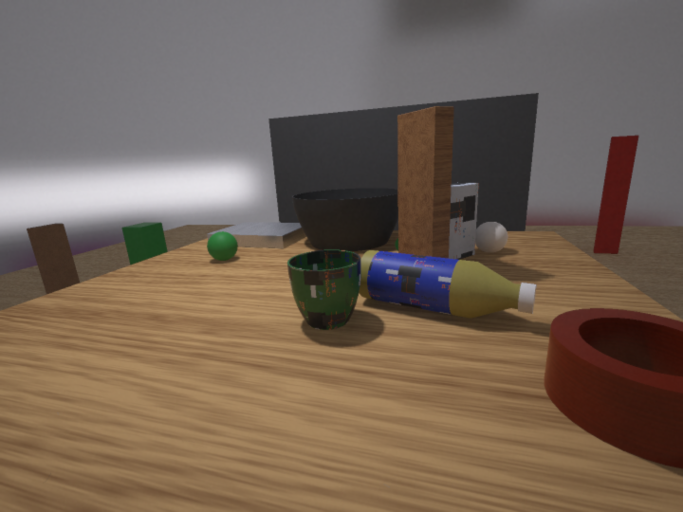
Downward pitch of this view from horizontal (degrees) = 16
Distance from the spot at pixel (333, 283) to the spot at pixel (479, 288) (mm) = 149
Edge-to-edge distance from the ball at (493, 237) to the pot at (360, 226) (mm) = 153
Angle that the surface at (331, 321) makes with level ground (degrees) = 66
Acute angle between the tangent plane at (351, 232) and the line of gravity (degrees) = 21
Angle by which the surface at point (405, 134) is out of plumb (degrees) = 0
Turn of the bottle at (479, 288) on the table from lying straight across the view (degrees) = 33
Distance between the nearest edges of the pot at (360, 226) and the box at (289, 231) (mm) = 23
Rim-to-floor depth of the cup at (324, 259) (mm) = 70
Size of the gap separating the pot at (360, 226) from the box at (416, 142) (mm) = 89
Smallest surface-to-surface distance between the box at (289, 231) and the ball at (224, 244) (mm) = 70
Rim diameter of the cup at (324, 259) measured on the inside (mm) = 76
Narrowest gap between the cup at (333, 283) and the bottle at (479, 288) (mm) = 14
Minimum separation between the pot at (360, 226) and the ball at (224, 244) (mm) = 132
